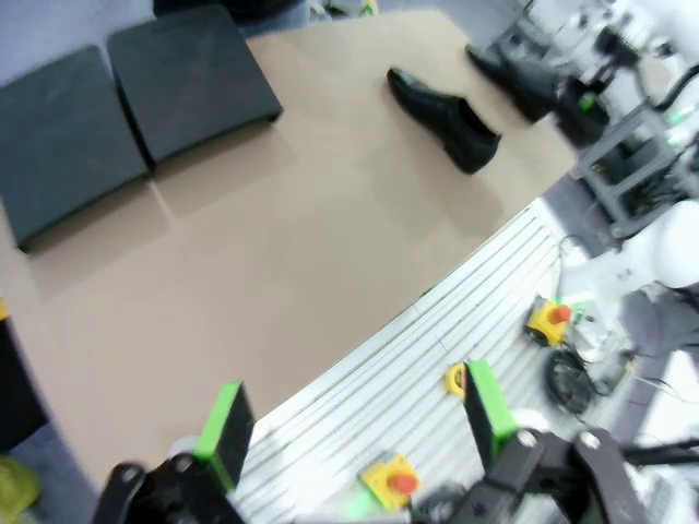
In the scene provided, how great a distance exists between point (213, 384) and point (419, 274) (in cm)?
35.0

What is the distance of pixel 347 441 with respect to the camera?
2.059ft

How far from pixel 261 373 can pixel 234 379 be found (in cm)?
3.6

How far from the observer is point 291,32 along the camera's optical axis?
28.44 inches

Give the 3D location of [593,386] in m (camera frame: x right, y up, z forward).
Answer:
(0.577, -0.284, 0.795)

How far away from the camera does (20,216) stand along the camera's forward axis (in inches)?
14.88

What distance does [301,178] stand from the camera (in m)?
0.61

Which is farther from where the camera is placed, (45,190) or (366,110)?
(366,110)

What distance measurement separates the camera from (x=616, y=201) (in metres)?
2.16

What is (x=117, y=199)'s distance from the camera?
0.50 metres

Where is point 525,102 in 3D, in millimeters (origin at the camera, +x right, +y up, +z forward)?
(425, 403, 846)

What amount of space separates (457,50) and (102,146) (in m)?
0.85

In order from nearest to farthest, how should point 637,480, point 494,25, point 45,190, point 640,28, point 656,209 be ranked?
point 45,190 < point 640,28 < point 637,480 < point 656,209 < point 494,25

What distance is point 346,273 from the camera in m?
0.58

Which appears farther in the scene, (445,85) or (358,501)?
(445,85)

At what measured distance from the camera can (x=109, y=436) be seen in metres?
0.40

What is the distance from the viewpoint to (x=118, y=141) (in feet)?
1.48

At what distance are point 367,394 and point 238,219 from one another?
36.5cm

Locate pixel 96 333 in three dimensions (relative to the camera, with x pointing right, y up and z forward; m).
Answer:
(-0.327, -0.085, 0.434)

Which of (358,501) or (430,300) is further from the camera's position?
(430,300)

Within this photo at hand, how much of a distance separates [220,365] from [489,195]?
57.4cm

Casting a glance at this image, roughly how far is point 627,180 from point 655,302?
0.95 metres

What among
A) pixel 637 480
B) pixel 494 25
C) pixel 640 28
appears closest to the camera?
pixel 640 28
